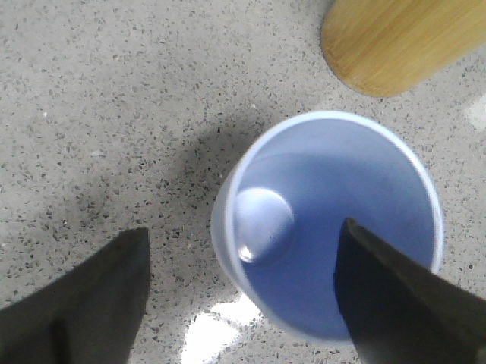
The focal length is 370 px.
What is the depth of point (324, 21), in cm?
25.4
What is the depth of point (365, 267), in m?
0.097
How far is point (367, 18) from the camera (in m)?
0.200
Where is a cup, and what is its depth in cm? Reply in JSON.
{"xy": [323, 168], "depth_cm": 17.4}
